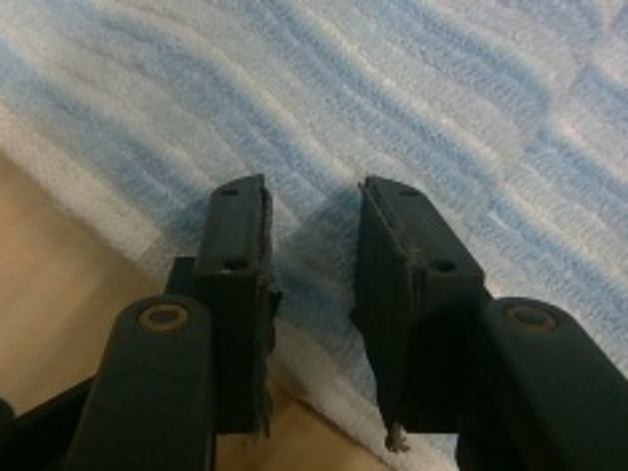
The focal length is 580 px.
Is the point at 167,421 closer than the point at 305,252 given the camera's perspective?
Yes

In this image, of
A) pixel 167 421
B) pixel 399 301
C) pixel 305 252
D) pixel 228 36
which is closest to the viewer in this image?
pixel 167 421

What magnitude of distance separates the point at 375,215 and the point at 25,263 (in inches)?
3.02

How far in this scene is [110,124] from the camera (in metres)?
0.123

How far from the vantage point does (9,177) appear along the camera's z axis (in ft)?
0.399

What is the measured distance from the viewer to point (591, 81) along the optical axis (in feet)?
0.459

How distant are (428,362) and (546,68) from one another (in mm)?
90

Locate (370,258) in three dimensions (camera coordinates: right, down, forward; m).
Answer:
(0.009, 0.004, 0.095)

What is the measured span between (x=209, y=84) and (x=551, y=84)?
0.258 ft

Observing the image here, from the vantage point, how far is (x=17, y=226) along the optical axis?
4.74 inches

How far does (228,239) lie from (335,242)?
0.030 metres

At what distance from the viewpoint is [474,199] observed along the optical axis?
0.433ft

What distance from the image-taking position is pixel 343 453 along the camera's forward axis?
0.406 ft

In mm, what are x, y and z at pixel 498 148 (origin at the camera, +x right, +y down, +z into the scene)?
(41, -20, 133)

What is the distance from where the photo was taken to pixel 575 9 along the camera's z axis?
0.463 ft

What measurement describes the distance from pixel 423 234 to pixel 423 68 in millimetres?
63

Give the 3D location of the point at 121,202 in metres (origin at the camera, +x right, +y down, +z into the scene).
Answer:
(-0.042, -0.007, 0.122)

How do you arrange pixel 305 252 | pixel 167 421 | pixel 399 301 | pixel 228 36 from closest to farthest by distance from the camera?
pixel 167 421, pixel 399 301, pixel 305 252, pixel 228 36

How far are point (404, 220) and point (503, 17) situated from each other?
0.250 feet

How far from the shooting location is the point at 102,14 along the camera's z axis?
0.129 meters

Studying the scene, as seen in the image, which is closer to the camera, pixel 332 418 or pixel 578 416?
pixel 578 416

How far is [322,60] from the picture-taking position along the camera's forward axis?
13.0cm

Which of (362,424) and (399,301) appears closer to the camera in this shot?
(399,301)
